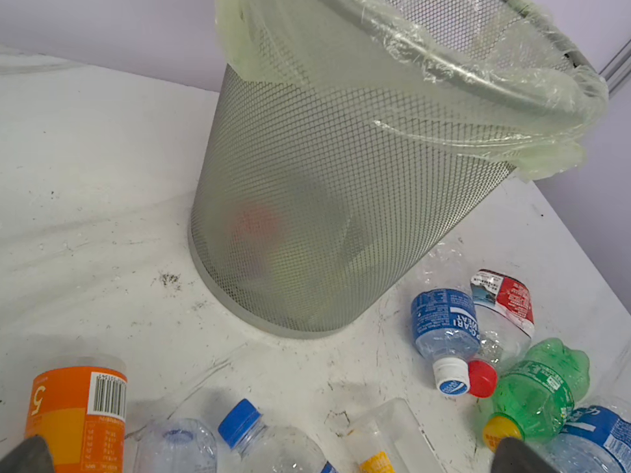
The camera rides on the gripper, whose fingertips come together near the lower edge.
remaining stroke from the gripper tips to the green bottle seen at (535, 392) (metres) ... 0.24
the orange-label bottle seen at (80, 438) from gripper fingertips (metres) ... 0.21
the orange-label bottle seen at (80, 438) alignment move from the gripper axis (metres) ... 0.11 left, 0.14 down
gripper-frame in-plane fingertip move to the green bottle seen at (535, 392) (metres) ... 0.25 right, 0.24 down
